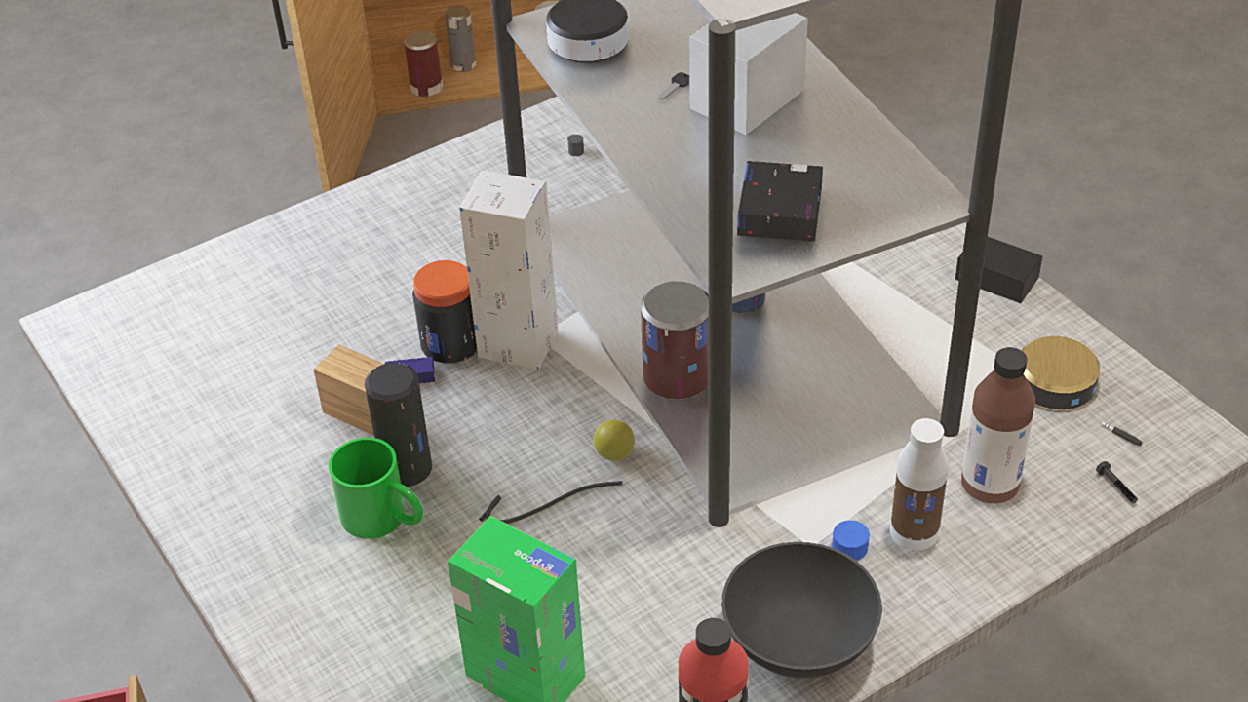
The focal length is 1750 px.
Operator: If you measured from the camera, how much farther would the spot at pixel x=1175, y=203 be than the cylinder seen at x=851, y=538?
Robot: 5.1 feet.
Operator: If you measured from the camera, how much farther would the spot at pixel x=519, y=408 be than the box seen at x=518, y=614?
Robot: 1.3 feet.
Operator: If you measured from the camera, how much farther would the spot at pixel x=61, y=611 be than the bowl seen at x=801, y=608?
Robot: 3.3 feet.
